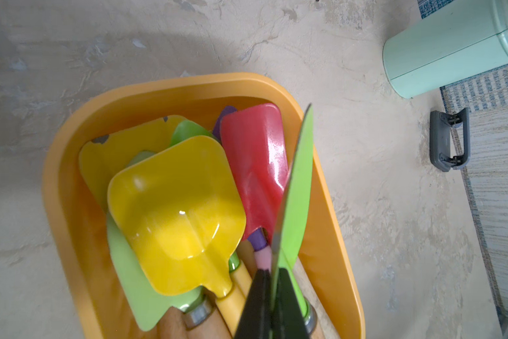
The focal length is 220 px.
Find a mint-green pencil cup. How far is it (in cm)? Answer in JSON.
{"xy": [454, 48], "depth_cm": 29.5}
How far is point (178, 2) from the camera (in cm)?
20.6
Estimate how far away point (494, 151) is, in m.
0.469
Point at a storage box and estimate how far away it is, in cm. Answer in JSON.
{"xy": [172, 87], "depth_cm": 13.2}
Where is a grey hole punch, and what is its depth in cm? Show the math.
Pixel: (449, 140)
Edges: (449, 114), (450, 169)
Size in pixels = √((450 − 449)² + (169 − 114)²) = 55 px
Physical size ≈ 10.6 cm
Distance = focal length × physical size / size in pixels = 220 × 10.6 / 55 = 42.4 cm
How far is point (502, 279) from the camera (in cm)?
49.7
